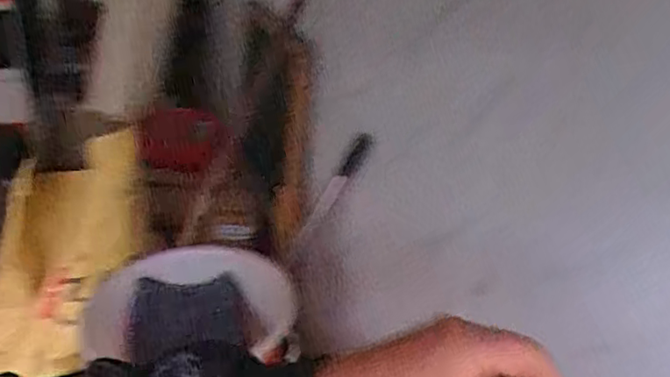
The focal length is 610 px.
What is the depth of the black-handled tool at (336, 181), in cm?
126.9
